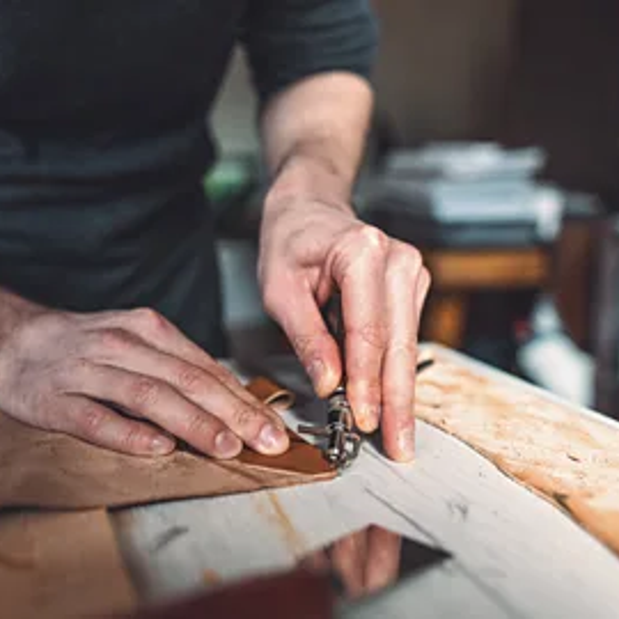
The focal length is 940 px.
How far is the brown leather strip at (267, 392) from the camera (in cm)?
75.5
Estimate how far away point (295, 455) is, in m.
0.605
